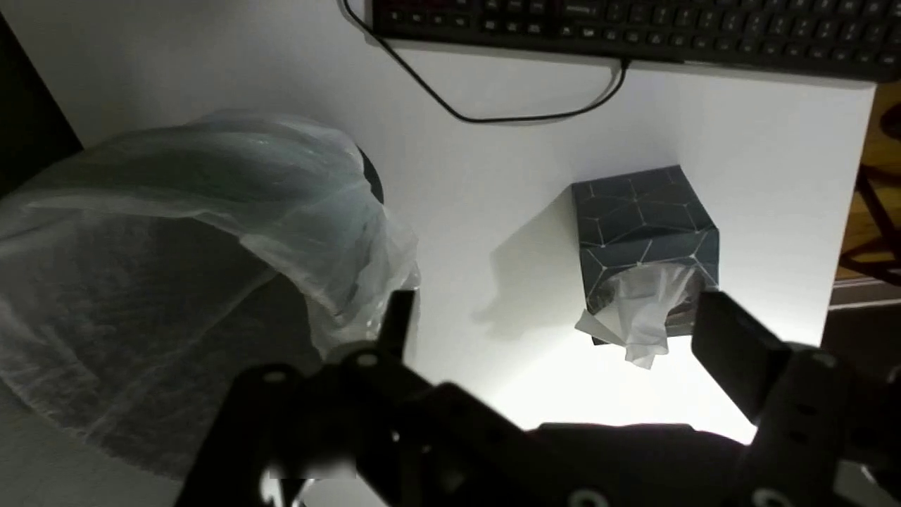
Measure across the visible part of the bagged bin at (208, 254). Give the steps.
True size: about 31.1 cm
Opposite edges: (17, 392), (356, 147)
Apparent size = sqrt((356 - 17)^2 + (392 - 147)^2) = 418 px
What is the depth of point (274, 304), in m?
0.561
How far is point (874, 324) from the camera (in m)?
1.325
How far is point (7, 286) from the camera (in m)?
0.349
